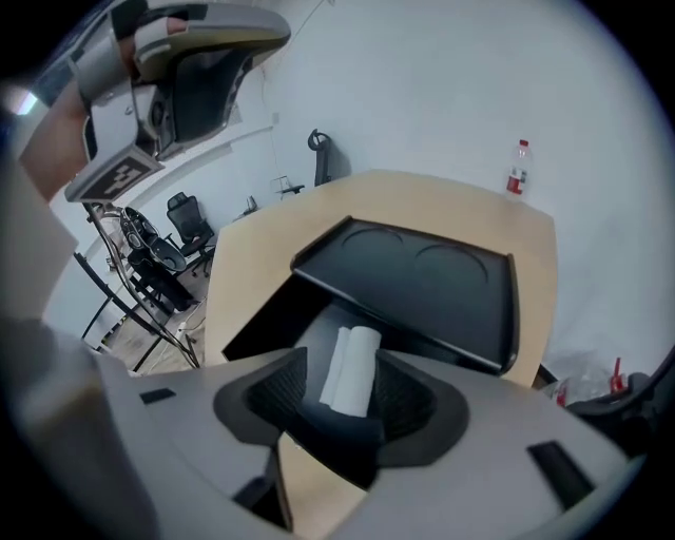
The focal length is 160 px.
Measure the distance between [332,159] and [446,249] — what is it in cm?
147.5

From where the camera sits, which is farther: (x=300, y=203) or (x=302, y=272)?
(x=300, y=203)

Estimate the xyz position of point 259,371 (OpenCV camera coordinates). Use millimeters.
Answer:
(-37, 47, 62)

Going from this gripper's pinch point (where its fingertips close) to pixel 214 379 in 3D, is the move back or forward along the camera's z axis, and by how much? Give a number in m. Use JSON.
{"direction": "back", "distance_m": 0.052}

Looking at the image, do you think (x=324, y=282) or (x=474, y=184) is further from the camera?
(x=474, y=184)

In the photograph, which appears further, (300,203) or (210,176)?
(210,176)

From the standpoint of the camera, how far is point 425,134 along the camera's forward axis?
0.570m

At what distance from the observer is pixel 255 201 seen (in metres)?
2.297

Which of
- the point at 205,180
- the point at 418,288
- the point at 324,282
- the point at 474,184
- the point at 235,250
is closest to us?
the point at 418,288

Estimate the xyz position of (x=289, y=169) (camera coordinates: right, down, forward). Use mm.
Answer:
(-733, -1464, 2017)

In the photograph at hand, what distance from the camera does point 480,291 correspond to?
0.425 feet

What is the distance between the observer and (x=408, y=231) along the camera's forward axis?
0.216 meters

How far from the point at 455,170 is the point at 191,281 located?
335.9cm

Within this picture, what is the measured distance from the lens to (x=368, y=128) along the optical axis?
2.609 ft

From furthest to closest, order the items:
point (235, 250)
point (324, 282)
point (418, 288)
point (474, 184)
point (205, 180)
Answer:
point (205, 180), point (474, 184), point (235, 250), point (324, 282), point (418, 288)

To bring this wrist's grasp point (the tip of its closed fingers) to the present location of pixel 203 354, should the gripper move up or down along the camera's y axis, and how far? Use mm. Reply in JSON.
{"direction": "down", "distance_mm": 766}

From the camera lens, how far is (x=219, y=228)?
7.364 feet

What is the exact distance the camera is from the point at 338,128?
3.240ft

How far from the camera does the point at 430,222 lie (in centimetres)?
36.1

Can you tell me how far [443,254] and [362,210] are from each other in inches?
13.82

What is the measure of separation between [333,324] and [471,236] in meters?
0.345

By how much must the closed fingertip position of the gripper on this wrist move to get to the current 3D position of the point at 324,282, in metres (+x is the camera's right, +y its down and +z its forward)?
(-0.011, -0.040, 0.074)

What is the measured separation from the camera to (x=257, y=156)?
1.932 metres

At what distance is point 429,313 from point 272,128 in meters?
2.880

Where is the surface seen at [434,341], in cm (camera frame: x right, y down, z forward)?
(7.6, 5.8, 11.3)

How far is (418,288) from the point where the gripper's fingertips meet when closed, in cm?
10.2

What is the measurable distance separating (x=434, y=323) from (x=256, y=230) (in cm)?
60.7
